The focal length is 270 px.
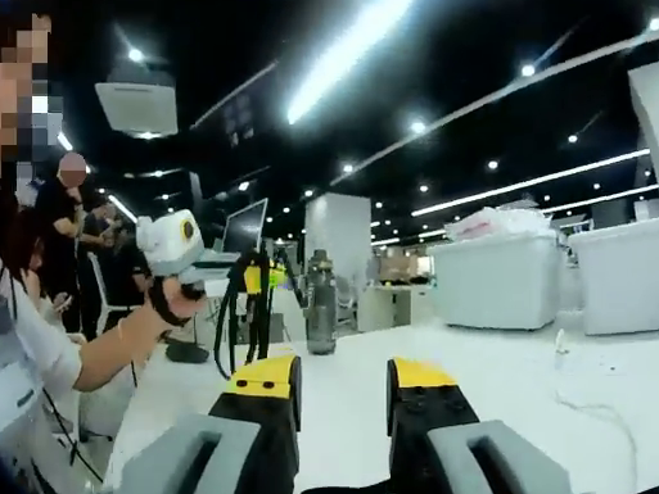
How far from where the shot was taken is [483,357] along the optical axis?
46.8 centimetres

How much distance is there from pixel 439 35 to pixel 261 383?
281.4 centimetres

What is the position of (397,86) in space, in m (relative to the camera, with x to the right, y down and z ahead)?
(0.747, -1.812, 2.616)

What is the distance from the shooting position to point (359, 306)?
4.17m

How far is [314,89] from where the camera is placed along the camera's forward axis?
89.75 inches

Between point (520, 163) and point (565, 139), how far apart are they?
1.05m

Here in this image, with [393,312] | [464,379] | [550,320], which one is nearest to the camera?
[464,379]

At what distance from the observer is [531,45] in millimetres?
1510

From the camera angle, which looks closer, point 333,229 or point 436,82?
point 436,82

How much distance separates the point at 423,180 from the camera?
4969 millimetres

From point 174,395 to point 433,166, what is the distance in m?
4.92

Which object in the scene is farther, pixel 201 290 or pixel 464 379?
pixel 464 379

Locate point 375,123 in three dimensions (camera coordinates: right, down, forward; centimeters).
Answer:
(61.0, -166.7, 337.2)

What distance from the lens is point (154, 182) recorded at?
4.46 meters

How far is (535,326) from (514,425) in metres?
0.49

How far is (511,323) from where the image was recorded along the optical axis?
617 mm

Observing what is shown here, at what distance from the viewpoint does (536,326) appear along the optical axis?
0.55 meters

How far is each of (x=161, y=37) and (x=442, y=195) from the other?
5546 millimetres

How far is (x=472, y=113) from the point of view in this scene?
2.91 m

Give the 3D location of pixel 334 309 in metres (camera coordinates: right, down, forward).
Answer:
(0.011, 0.152, 0.644)

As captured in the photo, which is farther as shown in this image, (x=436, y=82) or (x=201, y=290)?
(x=436, y=82)

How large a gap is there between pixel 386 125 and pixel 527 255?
3.28 m

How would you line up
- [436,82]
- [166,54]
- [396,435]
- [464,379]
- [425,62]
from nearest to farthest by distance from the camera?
[396,435]
[464,379]
[166,54]
[425,62]
[436,82]
